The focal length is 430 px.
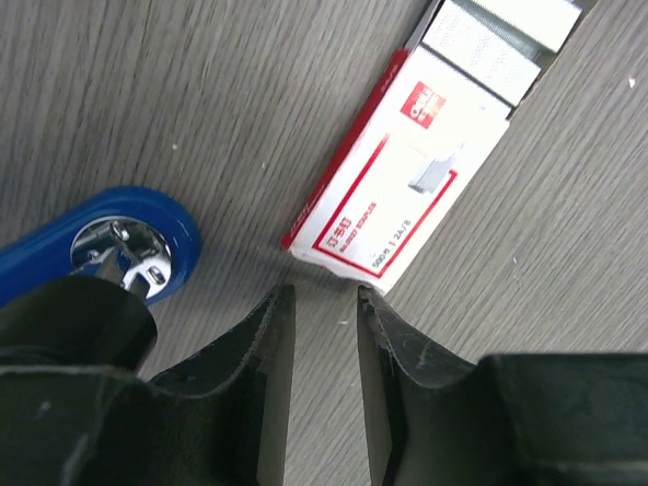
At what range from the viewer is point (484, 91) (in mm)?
119

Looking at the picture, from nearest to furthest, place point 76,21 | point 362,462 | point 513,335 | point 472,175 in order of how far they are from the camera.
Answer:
point 76,21 < point 472,175 < point 513,335 < point 362,462

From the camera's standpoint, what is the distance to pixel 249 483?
72 mm

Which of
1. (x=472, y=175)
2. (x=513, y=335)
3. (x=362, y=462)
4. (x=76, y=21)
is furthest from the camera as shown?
(x=362, y=462)

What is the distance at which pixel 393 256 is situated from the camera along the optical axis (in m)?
0.139

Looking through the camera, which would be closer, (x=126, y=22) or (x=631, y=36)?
(x=126, y=22)

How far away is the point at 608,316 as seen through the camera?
0.602 feet

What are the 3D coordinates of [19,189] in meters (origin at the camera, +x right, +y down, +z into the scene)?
(-0.087, -0.015, 0.123)

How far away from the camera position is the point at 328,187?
4.99 inches

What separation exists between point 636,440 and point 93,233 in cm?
12.9

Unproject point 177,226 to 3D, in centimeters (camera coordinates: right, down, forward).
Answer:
(-4.3, -0.5, 12.7)

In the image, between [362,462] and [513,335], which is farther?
[362,462]

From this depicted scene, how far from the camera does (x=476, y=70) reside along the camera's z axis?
0.116m

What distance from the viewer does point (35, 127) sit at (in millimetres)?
117

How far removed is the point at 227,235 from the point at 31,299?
6.1cm

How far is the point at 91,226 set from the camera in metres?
0.122

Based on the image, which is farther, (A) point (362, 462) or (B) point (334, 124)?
(A) point (362, 462)

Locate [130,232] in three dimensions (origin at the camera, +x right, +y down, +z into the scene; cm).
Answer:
(-5.5, -0.3, 12.4)

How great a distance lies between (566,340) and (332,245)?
0.407ft

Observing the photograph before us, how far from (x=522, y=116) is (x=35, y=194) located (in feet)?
0.492

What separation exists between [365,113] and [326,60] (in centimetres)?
1.8

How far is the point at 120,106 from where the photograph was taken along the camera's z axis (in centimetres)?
11.8

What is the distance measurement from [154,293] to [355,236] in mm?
64
